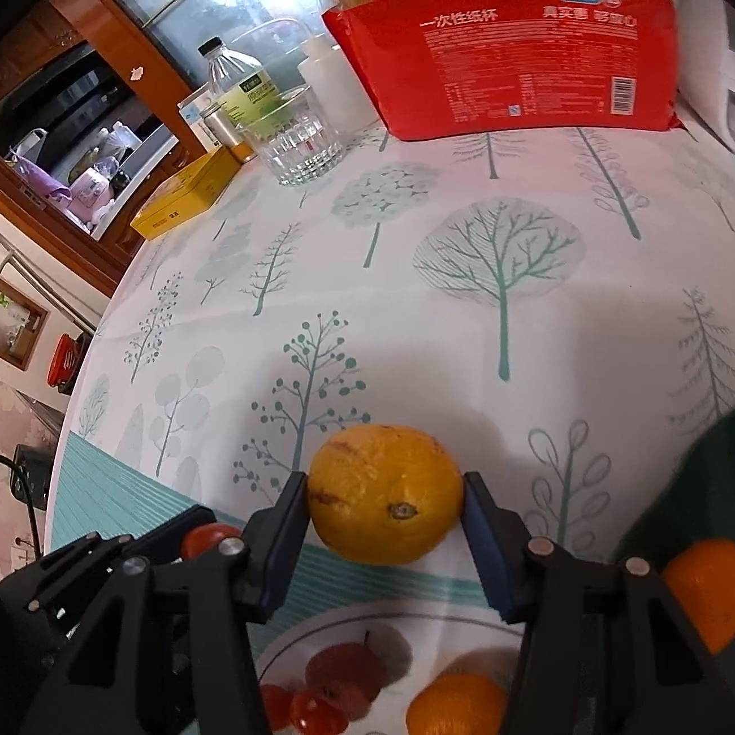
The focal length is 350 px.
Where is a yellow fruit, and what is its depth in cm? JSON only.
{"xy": [384, 488], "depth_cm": 9.7}
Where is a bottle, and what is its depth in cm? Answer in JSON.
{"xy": [347, 103], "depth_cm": 27.0}
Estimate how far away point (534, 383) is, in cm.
14.3
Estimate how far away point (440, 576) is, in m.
0.126
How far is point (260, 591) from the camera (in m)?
0.065
